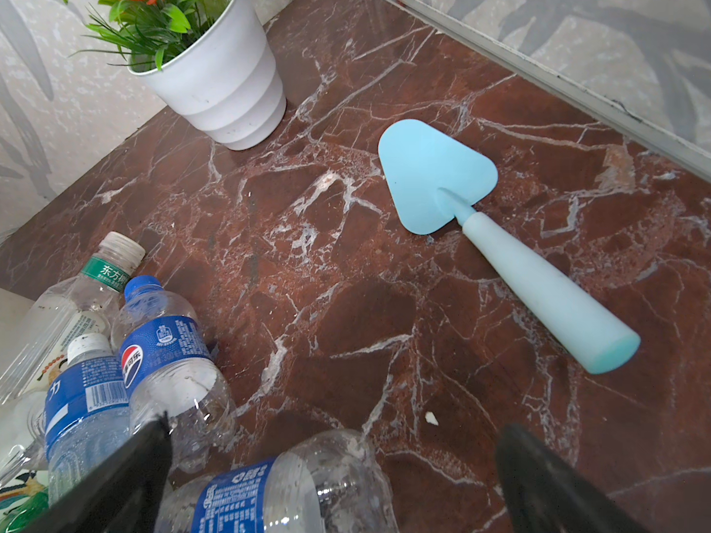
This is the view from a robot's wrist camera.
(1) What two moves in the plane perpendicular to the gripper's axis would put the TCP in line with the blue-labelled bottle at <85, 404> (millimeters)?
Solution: 164 mm left, 101 mm down
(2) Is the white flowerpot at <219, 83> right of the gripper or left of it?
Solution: left
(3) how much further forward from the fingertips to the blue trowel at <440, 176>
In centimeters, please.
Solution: approx. 17.8 cm
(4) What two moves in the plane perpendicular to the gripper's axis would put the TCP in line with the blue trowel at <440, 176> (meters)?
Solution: 0.085 m right, 0.023 m up
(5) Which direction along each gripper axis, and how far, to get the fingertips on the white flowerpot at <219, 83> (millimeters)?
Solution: 93 mm left, 79 mm up, 262 mm forward
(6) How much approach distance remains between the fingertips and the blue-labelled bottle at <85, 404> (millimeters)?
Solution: approx. 96 mm
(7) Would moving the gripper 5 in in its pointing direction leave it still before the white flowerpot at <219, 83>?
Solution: yes
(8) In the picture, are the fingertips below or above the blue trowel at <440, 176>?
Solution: below
